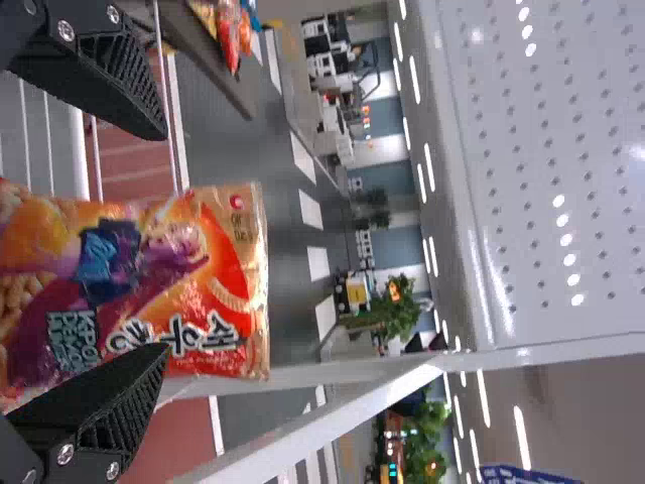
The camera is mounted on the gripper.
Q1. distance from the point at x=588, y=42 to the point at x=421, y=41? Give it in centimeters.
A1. About 12.5 centimeters.

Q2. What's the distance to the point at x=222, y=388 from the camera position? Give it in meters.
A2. About 0.356 meters.

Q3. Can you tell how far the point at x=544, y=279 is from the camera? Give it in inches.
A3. About 11.4 inches.

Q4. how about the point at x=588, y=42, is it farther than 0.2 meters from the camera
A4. Yes.

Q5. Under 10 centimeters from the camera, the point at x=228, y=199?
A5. No.

